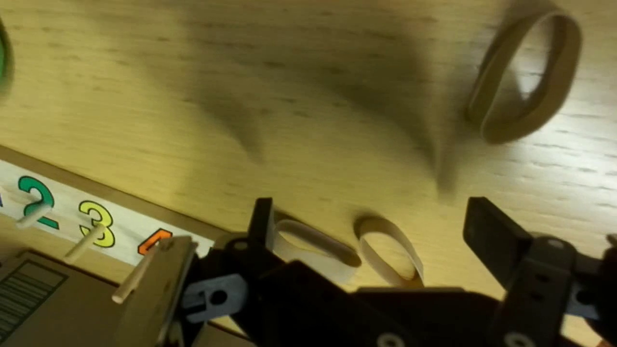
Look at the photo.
<question>Determine whether pixel <208, 75> or pixel <556, 120> is closer to the camera.</question>
<answer>Pixel <556, 120></answer>
<question>Find how much deeper pixel <64, 37> is than pixel <553, 23> in this image. In centimetres, please.</question>
<answer>Around 5.0 cm</answer>
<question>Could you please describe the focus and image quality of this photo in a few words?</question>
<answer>Slightly soft and grainy</answer>
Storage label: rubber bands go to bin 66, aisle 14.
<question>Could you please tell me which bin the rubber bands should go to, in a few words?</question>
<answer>Bin 66</answer>
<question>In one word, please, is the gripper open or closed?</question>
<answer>Open</answer>
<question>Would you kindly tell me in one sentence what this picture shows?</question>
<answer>A black robotic gripper is over a light wooden surface with several tan rubber bands, beside a board with colourful numbers and wooden pegs.</answer>
<question>Compute the depth of pixel <112, 148> in camera coordinates. In centimetres, please.</question>
<answer>Around 20.9 cm</answer>
<question>How far does the white strip at <68, 212> lie from the point of view of this shot? In centimetres, please.</question>
<answer>Around 23.1 cm</answer>
